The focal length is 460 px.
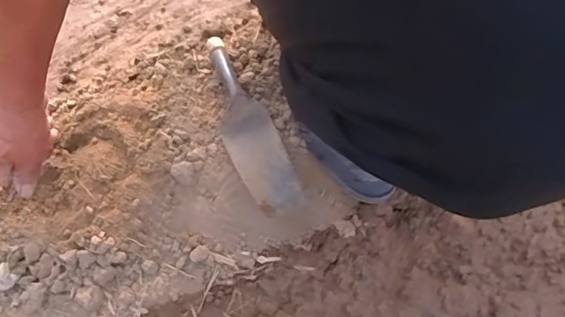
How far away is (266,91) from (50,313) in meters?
0.388

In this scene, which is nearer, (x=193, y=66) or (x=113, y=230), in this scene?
(x=113, y=230)

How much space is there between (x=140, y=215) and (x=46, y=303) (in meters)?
0.150

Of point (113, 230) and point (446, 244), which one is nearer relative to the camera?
point (113, 230)

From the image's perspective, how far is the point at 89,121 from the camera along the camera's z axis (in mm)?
597

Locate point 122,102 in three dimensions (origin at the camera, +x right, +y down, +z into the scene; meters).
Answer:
(-0.219, -0.076, 0.602)

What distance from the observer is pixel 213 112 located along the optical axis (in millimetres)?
612

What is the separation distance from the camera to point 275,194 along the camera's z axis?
0.540m

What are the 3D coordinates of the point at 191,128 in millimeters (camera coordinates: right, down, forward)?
(-122, -40, 595)

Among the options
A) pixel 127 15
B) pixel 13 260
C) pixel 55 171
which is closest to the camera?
pixel 13 260

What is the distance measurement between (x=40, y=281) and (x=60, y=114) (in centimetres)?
23.1

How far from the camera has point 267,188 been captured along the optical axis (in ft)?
1.782

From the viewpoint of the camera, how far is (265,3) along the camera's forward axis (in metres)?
0.322

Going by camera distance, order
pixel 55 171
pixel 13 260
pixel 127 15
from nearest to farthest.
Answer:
pixel 13 260 < pixel 55 171 < pixel 127 15

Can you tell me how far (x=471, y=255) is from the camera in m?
0.628

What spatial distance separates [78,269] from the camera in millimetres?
532

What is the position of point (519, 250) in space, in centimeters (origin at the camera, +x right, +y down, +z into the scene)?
(29.8, 11.8, 64.0)

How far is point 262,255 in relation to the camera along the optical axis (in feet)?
1.905

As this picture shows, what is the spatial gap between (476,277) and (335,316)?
0.184m

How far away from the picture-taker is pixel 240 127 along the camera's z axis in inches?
23.37

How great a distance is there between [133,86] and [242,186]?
0.218m

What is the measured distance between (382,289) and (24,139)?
0.467 m

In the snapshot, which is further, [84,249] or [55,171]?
[55,171]
